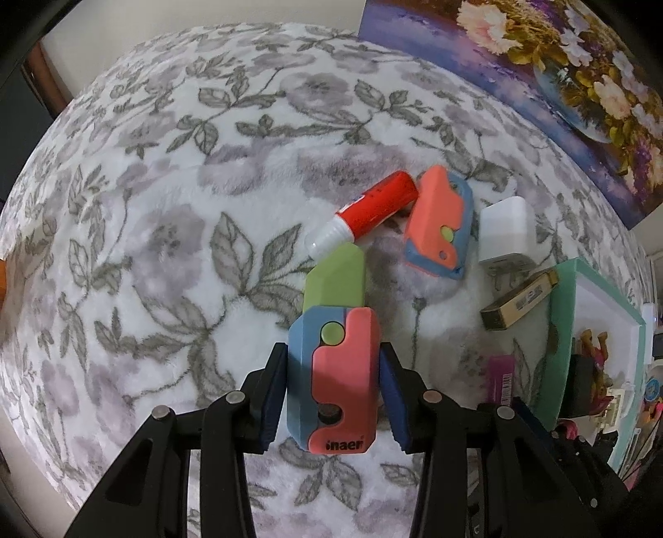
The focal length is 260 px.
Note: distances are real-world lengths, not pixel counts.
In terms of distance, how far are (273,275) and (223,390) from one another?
0.073 metres

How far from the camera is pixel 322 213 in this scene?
0.154 m

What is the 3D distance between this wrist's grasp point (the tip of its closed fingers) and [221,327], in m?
0.062

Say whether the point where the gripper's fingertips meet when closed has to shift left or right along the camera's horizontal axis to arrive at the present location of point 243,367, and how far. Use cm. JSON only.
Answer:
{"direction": "left", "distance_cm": 4.8}

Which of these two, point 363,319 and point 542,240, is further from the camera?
point 542,240

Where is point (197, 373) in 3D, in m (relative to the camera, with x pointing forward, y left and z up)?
(0.125, 0.076, -0.051)

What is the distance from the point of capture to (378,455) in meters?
0.124

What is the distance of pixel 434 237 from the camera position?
0.134 meters

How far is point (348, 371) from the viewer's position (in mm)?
107

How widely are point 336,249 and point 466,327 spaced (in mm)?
98

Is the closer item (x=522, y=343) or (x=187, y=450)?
(x=187, y=450)

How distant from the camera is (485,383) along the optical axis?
138mm

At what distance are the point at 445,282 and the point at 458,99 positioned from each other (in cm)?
22.4

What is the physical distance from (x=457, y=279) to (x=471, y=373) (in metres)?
0.062

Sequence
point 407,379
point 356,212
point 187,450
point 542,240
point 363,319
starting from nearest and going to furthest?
point 187,450
point 407,379
point 363,319
point 356,212
point 542,240

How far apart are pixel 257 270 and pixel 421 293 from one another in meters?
0.098

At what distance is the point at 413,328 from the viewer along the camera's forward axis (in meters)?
0.143

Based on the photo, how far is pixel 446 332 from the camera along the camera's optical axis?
0.472 ft

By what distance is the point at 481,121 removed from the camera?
19.6 centimetres

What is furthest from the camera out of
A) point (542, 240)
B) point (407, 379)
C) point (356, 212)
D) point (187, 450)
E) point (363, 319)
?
point (542, 240)

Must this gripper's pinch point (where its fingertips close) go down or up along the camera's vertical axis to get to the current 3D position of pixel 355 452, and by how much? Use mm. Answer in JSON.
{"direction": "down", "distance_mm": 44}

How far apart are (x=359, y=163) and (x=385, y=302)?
3.69 inches

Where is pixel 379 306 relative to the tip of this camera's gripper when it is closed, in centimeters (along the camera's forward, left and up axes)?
(1.4, -2.8, 2.2)

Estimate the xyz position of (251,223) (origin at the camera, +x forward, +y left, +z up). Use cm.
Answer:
(14.8, 4.8, 3.8)

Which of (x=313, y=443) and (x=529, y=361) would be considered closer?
(x=313, y=443)

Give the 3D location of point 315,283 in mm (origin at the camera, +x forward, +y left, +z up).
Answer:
(121, 7, 1)

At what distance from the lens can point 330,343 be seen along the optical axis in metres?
0.110
